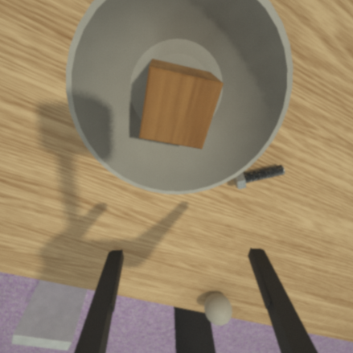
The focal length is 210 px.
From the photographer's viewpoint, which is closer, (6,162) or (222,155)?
(222,155)

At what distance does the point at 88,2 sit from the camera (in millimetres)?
128

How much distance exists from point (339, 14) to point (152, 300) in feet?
1.264

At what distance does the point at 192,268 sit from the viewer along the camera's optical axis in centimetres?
29.3

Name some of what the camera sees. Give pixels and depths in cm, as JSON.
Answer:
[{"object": "bowl", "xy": [189, 37], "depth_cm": 13.6}, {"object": "ball", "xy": [218, 309], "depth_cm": 30.1}, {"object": "cube", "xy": [178, 104], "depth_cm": 12.1}, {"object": "bolt", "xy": [258, 175], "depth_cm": 19.5}]

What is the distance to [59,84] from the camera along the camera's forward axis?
0.502ft

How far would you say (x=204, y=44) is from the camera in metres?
0.139

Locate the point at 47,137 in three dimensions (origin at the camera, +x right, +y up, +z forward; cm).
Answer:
(-10.8, 3.3, 17.6)

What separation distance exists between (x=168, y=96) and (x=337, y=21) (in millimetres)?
127

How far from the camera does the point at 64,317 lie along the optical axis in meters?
1.476

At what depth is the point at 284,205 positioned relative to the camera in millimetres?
234

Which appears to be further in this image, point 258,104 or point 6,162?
point 6,162

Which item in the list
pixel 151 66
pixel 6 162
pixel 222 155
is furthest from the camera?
pixel 6 162

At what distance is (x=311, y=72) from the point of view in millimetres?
159

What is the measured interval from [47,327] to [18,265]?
5.100ft

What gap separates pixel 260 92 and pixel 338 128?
0.096 meters

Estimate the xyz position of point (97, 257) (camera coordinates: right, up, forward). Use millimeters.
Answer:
(-100, -102, 269)

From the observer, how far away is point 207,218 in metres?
0.239
